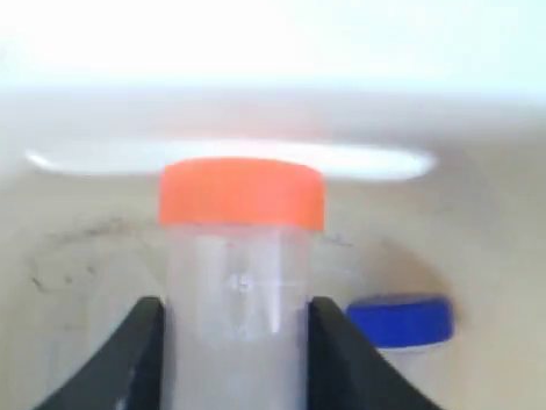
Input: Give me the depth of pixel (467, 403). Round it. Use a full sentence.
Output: Along the camera's viewing axis, pixel (467, 403) is 23 centimeters out.
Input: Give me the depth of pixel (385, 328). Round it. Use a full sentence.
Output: Along the camera's viewing axis, pixel (385, 328) is 21 centimeters out.
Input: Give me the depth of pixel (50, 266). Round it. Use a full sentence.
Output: Along the camera's viewing axis, pixel (50, 266) is 22 centimeters out.
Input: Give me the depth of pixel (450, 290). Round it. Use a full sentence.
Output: Along the camera's viewing axis, pixel (450, 290) is 23 centimeters out.
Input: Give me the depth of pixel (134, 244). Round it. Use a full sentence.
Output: Along the camera's viewing axis, pixel (134, 244) is 23 centimeters out.
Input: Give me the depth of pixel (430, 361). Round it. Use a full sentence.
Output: Along the camera's viewing axis, pixel (430, 361) is 23 centimeters out.
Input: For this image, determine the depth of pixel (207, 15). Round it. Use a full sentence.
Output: The distance between the lens and pixel (207, 15) is 23 centimeters.
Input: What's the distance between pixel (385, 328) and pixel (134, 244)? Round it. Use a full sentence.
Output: The 3D distance between pixel (385, 328) and pixel (134, 244) comes to 10 centimeters.
